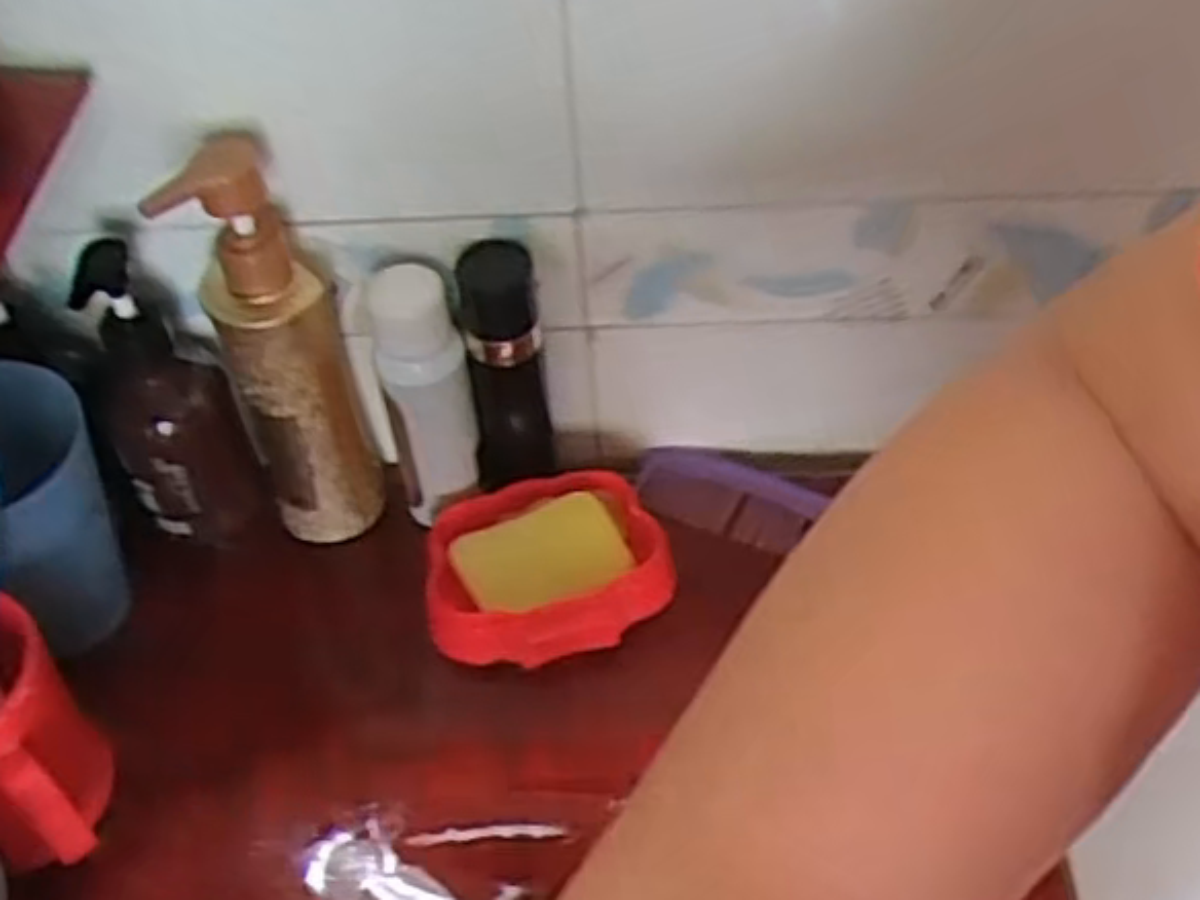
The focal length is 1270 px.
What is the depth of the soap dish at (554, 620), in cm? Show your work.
Edge pixels: (426, 573), (677, 573)
Real span ≈ 12.4 cm
Span in pixels = 677 - 426 = 251 px
Distance = focal length · real span / span in pixels = 1270 · 12.4 / 251 = 62.7 cm
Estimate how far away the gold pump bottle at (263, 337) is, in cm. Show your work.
Edge pixels: (197, 149), (369, 530)
Real span ≈ 19.7 cm
Span in pixels = √((369 - 197)² + (530 - 149)²) = 418 px
Distance = focal length · real span / span in pixels = 1270 · 19.7 / 418 = 59.9 cm
